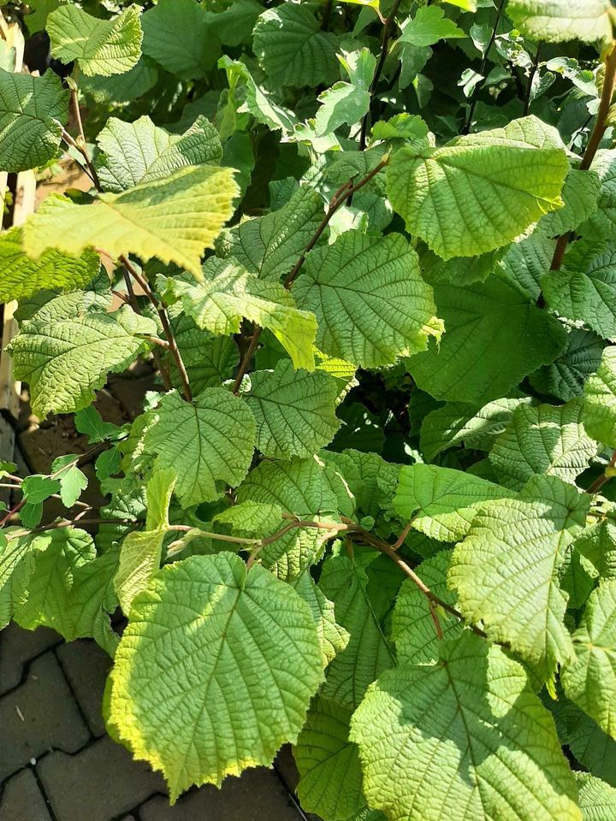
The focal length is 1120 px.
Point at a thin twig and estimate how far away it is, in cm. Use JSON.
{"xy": [127, 261], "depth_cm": 63.2}
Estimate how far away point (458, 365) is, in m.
0.796
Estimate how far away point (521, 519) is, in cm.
63.2
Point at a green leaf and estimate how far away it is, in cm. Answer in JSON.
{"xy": [224, 664], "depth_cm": 60.0}
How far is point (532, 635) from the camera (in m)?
0.600
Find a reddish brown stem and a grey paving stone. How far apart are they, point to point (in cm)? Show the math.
Reddish brown stem: pixel (295, 269), depth ≈ 70.1 cm
Grey paving stone: pixel (86, 677), depth ≈ 105.2 cm
Difference in the image plane ≈ 39.5 cm
Depth difference = 105.2 - 70.1 = 35.1 cm
Total distance = sqrt(difference in the image plane^2 + depth difference^2) = sqrt(39.5^2 + 35.1^2) = 52.8 cm
